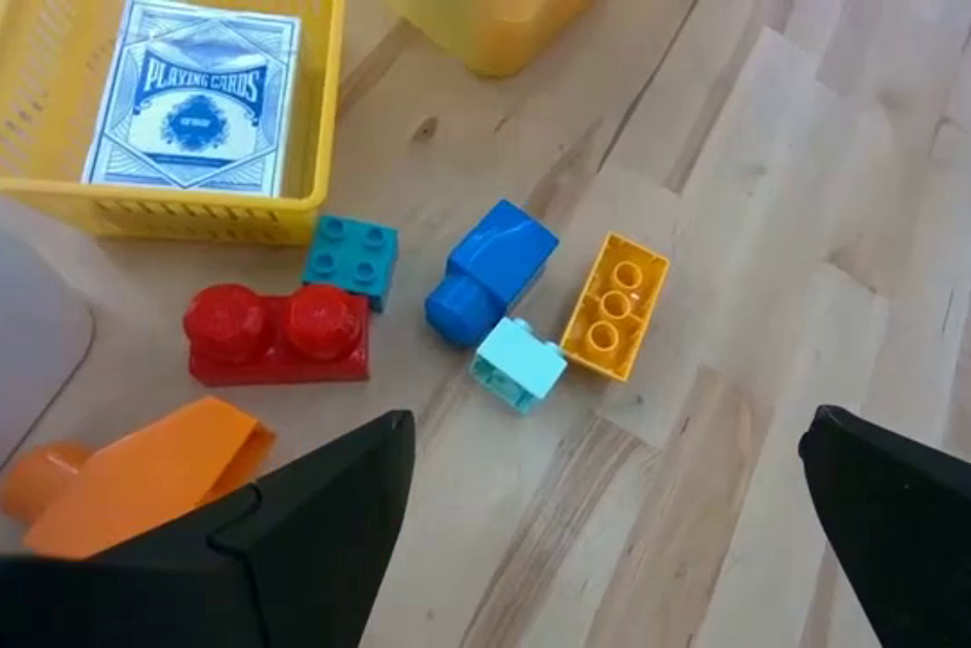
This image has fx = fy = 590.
To push the blue brick at (353, 258) toward the yellow rectangular plastic brick at (615, 305), should I put my hand on the right or left side of the blue brick at (353, 258), as seen from the camera? Left
Pushing the blue brick at (353, 258) over toward the yellow rectangular plastic brick at (615, 305): left or right, camera view? Right
